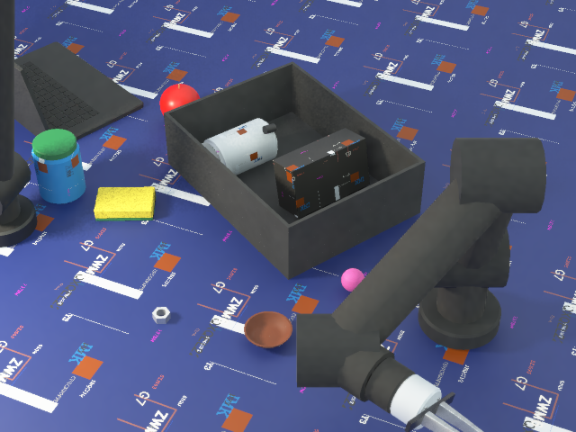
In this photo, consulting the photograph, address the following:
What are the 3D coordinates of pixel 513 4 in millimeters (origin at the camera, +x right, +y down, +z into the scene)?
(536, -502, 2533)

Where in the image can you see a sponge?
(125, 203)

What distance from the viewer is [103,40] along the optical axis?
2416mm

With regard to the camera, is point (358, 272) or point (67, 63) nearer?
point (358, 272)

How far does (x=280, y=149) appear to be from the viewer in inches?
82.94

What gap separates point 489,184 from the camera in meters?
1.387

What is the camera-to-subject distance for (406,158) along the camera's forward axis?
1.923 m

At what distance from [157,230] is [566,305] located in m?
0.728

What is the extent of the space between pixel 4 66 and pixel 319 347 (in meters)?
0.681

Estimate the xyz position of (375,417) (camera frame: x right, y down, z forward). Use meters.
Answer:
(0.133, 0.304, 1.614)

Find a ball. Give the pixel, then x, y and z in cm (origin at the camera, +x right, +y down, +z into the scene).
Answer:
[352, 279], at (10.8, 10.6, 178.7)

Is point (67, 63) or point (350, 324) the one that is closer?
point (350, 324)

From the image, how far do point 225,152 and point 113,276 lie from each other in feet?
1.051

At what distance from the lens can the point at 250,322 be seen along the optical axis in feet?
5.707

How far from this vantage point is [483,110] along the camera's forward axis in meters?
2.211

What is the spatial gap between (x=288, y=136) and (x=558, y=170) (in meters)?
0.533

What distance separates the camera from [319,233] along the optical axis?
71.55 inches

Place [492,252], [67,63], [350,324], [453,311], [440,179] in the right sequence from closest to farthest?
[350,324], [492,252], [453,311], [440,179], [67,63]

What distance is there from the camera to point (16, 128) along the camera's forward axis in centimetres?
216.7
